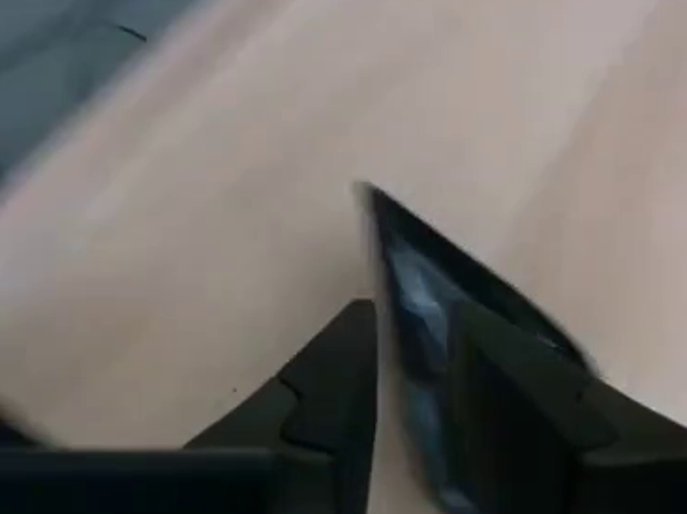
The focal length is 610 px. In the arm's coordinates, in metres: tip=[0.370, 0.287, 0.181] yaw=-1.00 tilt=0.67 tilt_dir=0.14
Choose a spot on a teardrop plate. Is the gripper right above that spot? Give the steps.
Teardrop plate: at (417, 349)
Spot straight below the gripper: (384, 338)
Offset right in the image ≈ 0.007 m
Offset up in the image ≈ -0.002 m
Image right, in the arm's axes = (cos(yaw), sin(yaw)) = (cos(-1.00), sin(-1.00)) = (0.540, -0.841)
Image up, in the arm's axes = (-sin(yaw), cos(yaw)) = (0.841, 0.540)
Move = offset right · image right + offset up · image up = 0.007 · (0.540, -0.841) + (-0.002) · (0.841, 0.540) = (0.002, -0.007) m
New position = tip + move = (0.370, 0.287) + (0.002, -0.007) = (0.372, 0.280) m
Length of the move = √(0.002² + (-0.007)²) = 0.007 m
Lined up (within 0.02 m)? 0.007 < 0.02, so yes
